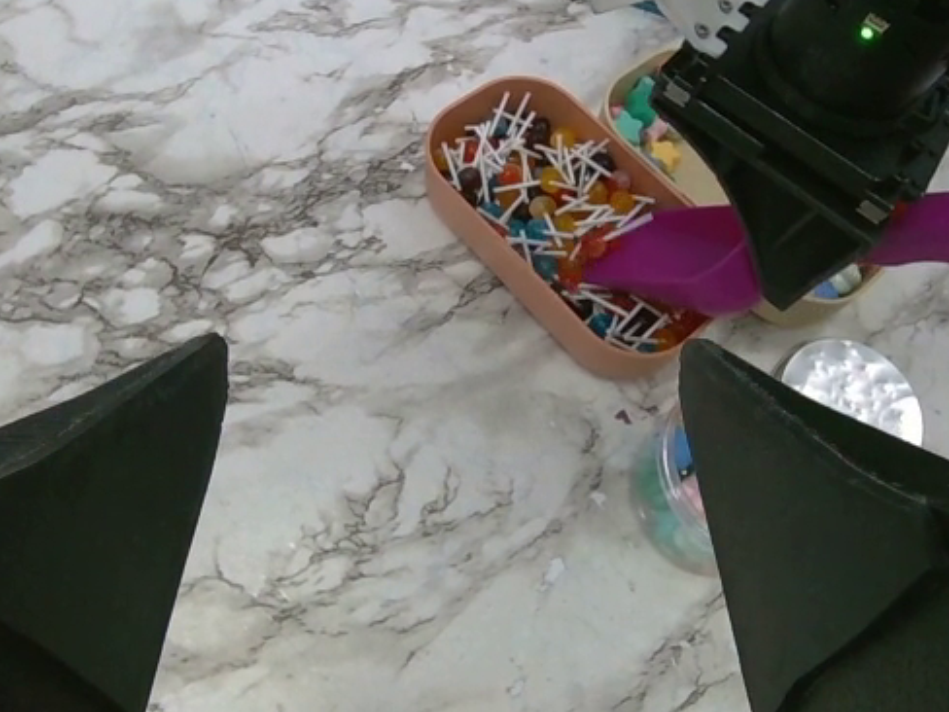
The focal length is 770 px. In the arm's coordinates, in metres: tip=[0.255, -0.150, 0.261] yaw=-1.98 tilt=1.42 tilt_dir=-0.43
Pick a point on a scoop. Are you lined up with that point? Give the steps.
Scoop: at (689, 261)
Going straight down, the gripper lands at: (417, 568)
Error right in the image ≈ 0.126 m
Error up in the image ≈ 0.132 m
Image right, in the arm's axes = (cos(yaw), sin(yaw)) = (cos(-1.98), sin(-1.98)) = (-0.398, -0.917)
Image up, in the arm's axes = (-sin(yaw), cos(yaw)) = (0.917, -0.398)
Move = error right · image right + error up · image up = 0.126 · (-0.398, -0.917) + 0.132 · (0.917, -0.398) = (0.071, -0.168) m
Goal = tip + move = (0.255, -0.150) + (0.071, -0.168) = (0.326, -0.318) m
Distance to move = √(0.071² + (-0.168)²) = 0.182 m
Lined up (within 0.02 m)? 0.182 ≥ 0.02, so no
